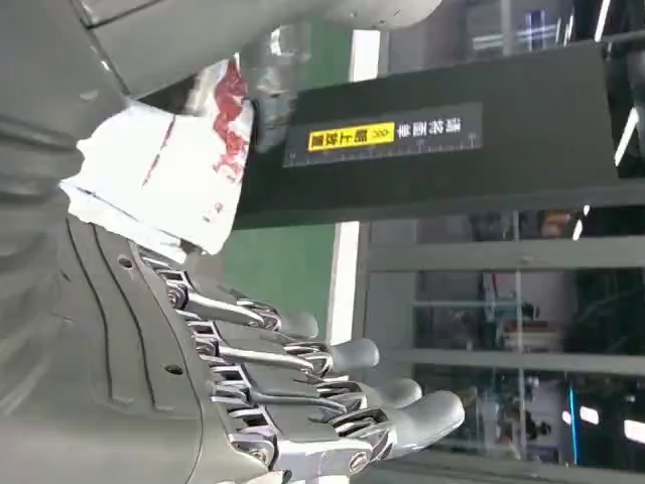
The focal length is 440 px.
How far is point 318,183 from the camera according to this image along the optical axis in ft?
1.476

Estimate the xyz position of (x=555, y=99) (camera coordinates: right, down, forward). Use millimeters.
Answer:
(214, -131, 381)

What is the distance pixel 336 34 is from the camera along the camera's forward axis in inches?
37.74

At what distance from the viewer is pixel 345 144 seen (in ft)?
1.485

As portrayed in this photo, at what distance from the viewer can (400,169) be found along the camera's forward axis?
0.419 m

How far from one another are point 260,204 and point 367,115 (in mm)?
146

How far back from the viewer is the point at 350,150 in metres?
0.448

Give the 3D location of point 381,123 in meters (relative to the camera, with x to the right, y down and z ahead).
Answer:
(0.061, -0.122, 0.444)

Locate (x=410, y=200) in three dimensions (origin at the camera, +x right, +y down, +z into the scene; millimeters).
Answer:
(84, -39, 405)

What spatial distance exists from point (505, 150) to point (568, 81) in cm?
8.9

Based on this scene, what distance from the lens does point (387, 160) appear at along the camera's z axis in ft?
1.405

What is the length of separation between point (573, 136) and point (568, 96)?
0.042 meters

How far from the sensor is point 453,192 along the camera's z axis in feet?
1.282

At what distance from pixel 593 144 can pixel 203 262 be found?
0.408 m

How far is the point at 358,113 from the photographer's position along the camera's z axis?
0.459 m

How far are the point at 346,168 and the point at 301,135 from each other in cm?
7.1

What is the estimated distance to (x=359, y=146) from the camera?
446 millimetres
